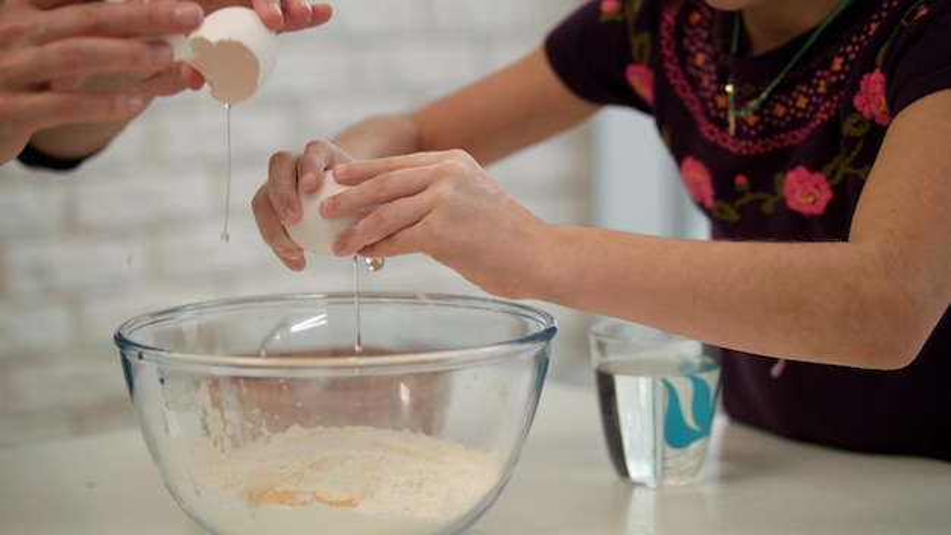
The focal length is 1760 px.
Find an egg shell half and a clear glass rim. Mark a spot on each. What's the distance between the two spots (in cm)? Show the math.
Egg shell half: pixel (318, 224), depth ≈ 91.4 cm
Clear glass rim: pixel (339, 362), depth ≈ 83.0 cm
Offset across the image ≈ 6.9 cm
Depth offset = 91.4 - 83.0 = 8.4 cm
Straight-line distance = √(offset across the image² + depth offset²) = √(6.9² + 8.4²) = 10.9 cm
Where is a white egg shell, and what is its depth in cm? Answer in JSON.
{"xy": [233, 53], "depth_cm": 88.6}
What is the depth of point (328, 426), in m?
0.875
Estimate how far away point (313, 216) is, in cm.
91.5
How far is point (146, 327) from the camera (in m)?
0.949
